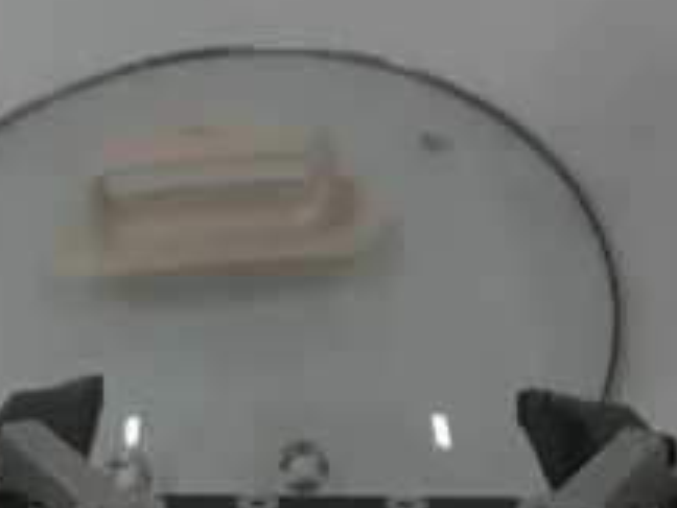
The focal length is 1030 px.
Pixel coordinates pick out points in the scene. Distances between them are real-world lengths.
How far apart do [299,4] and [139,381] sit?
0.231 meters

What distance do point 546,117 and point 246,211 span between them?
0.157m

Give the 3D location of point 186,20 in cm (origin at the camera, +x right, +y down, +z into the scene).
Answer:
(-7.4, -11.3, 48.7)

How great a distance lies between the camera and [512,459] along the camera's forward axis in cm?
31.5

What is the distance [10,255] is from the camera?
1.242 ft

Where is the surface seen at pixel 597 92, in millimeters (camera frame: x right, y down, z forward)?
(108, -69, 441)

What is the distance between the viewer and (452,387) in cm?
33.3

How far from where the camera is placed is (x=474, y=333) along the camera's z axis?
1.136 ft

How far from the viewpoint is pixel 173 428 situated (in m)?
0.325

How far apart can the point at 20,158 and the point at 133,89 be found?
0.060 meters

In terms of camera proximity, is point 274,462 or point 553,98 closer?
point 274,462

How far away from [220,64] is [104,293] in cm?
13.5

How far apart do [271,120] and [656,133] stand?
0.156 metres

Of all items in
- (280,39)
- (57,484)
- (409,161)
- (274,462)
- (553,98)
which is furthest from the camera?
(280,39)

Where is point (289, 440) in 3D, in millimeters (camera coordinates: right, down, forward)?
(-16, 56, 321)

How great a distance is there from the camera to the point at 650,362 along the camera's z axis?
344 mm

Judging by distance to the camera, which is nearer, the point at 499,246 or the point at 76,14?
the point at 499,246

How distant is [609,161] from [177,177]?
18.1 centimetres

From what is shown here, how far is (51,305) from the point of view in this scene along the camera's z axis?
1.183 ft

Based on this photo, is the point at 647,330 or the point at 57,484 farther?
the point at 647,330

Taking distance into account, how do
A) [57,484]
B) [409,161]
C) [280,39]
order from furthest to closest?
[280,39] → [409,161] → [57,484]

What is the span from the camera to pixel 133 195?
0.328 meters

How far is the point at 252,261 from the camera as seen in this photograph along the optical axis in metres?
0.370
